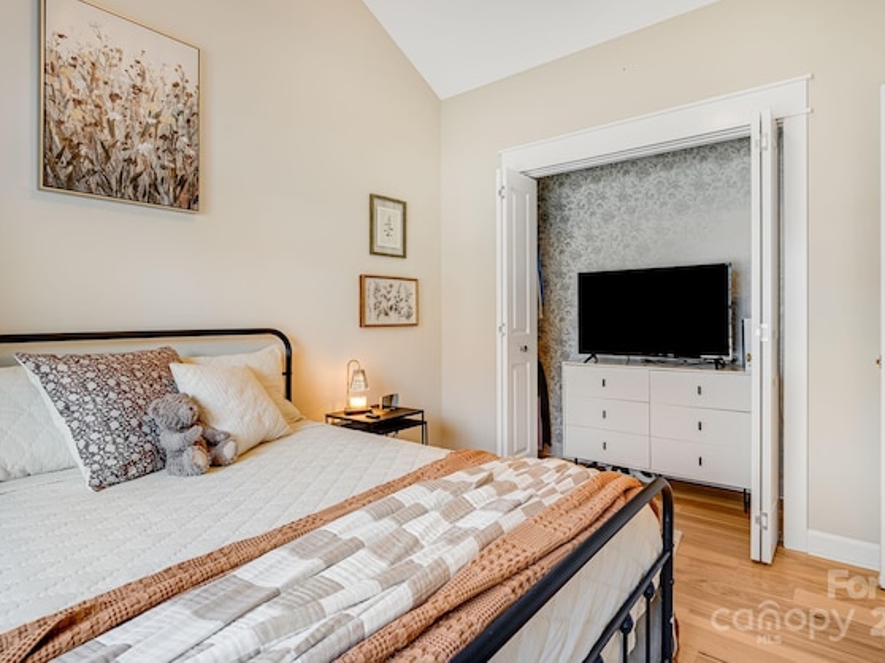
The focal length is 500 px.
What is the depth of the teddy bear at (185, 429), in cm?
163.7
